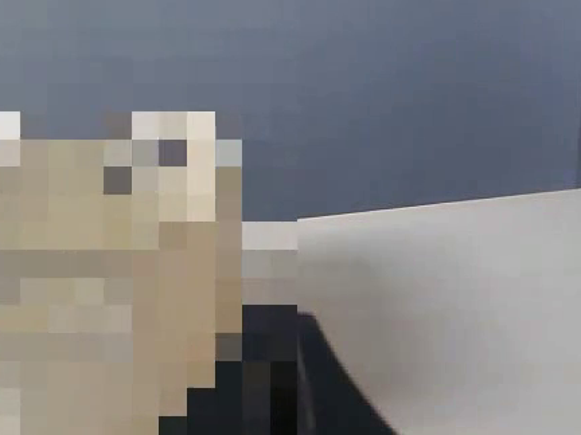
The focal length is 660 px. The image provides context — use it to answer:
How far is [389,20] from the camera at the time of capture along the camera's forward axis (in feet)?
2.982

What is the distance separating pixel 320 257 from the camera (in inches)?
24.50

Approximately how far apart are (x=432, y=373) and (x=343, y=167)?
56.9 centimetres

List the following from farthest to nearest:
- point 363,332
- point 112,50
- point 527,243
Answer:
point 112,50
point 527,243
point 363,332

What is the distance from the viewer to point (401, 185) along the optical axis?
101.7cm

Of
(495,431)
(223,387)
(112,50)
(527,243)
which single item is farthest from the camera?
(112,50)

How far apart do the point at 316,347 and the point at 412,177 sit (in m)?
0.932

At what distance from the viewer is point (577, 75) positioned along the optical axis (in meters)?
0.962

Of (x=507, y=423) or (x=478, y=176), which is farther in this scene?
(x=478, y=176)

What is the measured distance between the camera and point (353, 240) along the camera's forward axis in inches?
25.43

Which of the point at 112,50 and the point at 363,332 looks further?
the point at 112,50

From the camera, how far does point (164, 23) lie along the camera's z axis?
889mm

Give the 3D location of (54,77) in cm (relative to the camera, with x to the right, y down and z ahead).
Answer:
(-32.9, -19.6, 91.4)

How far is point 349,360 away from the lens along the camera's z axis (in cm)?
48.4

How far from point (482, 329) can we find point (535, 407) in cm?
8.4

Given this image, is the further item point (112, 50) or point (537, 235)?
point (112, 50)

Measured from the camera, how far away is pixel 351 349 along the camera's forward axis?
1.621ft

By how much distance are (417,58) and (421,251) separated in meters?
0.415

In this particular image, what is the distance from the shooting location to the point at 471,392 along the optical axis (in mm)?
442

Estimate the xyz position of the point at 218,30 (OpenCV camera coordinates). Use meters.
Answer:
(-0.099, -0.258, 0.899)

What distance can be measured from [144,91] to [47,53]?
0.454 ft

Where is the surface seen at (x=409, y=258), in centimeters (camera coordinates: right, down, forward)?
(10.8, 3.7, 60.4)

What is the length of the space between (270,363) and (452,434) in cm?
34.8
